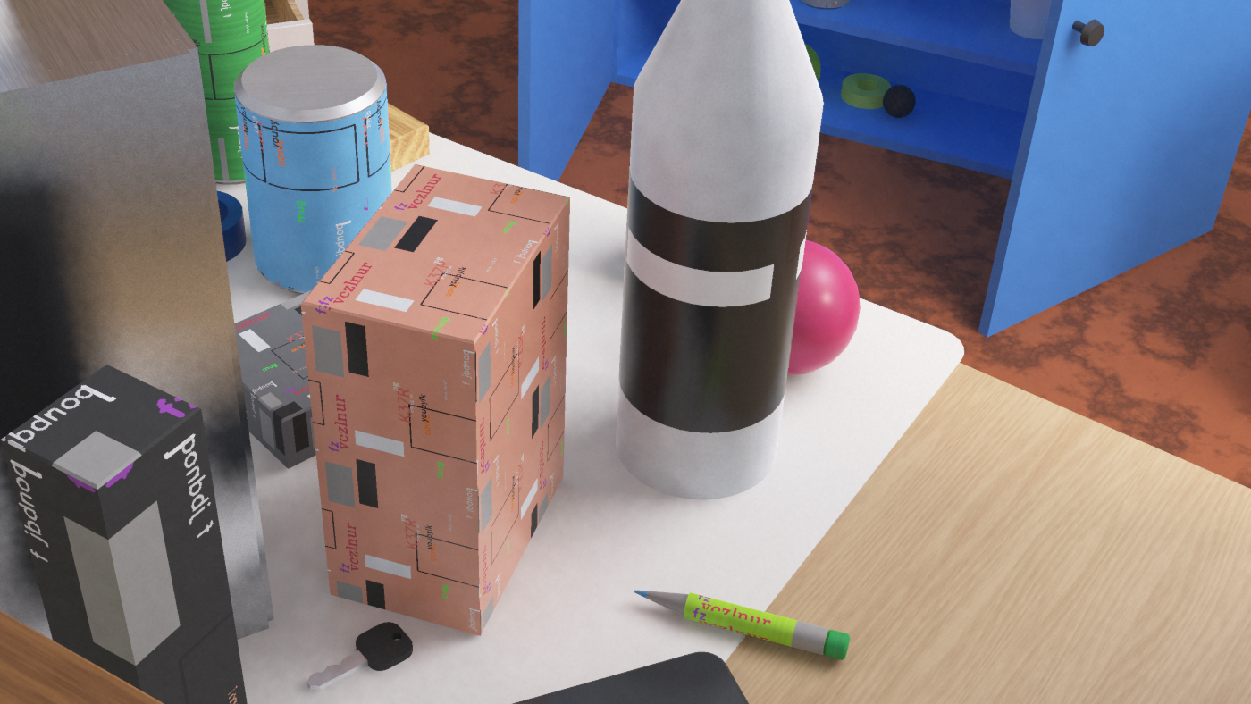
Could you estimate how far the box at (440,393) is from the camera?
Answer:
The depth is 59.0 centimetres.
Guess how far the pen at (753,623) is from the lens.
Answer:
Estimated at 66.4 centimetres.
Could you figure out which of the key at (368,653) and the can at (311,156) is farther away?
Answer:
The can, by depth.
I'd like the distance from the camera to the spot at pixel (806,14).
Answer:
The camera is 216.3 centimetres from the spot at pixel (806,14).
